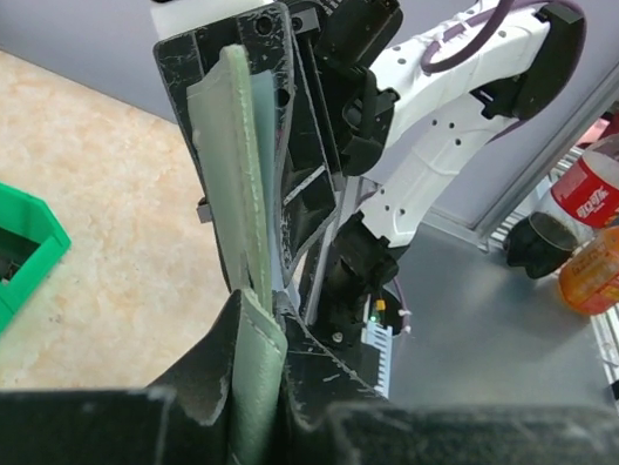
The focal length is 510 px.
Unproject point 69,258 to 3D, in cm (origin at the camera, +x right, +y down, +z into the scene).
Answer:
(-30.6, 3.4, 61.7)

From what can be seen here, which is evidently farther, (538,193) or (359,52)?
(538,193)

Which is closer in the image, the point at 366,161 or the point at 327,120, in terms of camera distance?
the point at 327,120

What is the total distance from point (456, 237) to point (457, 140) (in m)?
0.441

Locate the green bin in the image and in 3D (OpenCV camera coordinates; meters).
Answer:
(25, 208), at (-0.335, -0.028, 0.564)

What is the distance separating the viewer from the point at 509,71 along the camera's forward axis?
0.474m

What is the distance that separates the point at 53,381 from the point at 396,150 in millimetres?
675

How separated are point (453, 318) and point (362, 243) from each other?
0.853ft

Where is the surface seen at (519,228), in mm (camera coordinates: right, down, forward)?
(372, -7, 942)

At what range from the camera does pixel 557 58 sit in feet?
1.580

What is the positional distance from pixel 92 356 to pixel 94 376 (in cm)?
2.5

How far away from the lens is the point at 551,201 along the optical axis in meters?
0.922

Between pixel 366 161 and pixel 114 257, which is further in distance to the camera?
pixel 114 257

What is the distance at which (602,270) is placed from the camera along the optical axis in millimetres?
891

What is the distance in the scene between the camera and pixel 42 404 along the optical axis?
0.104ft

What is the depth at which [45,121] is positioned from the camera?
768mm

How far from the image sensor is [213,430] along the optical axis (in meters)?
0.064

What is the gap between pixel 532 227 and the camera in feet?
3.016
